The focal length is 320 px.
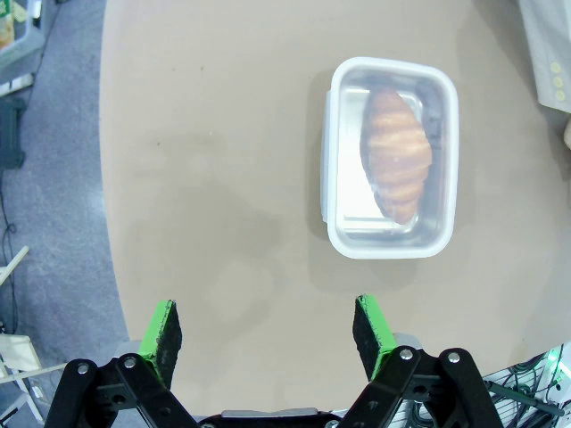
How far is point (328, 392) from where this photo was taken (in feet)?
1.336

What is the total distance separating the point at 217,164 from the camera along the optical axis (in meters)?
0.346

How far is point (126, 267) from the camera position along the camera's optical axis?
1.202 feet

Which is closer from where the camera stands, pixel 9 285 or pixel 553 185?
pixel 553 185

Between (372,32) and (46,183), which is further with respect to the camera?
(46,183)

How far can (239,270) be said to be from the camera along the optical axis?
369mm

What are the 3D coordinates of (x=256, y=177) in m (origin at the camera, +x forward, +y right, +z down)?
(0.349, -0.024, -0.047)

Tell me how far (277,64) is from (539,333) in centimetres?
58.3

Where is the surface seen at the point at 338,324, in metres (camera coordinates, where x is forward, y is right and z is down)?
(0.384, 0.075, 0.128)

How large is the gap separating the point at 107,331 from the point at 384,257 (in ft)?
4.848

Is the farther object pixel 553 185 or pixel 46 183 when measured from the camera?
pixel 46 183

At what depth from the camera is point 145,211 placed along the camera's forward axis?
354mm

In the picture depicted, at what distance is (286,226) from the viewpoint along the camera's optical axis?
359 mm

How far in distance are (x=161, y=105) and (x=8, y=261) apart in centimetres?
167.9

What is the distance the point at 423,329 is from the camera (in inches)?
15.31

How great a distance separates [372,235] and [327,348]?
156 mm

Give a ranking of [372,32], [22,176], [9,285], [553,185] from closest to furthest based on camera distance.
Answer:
1. [372,32]
2. [553,185]
3. [22,176]
4. [9,285]

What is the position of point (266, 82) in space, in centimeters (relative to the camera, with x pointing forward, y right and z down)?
(32.9, -1.3, -15.0)

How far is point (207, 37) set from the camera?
31.8cm

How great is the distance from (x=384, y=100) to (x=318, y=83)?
7.6cm

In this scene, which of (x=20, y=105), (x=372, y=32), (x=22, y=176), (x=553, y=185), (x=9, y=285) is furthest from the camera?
(x=9, y=285)

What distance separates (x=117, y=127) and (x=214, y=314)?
0.251 meters

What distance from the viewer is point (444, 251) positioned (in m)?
0.368
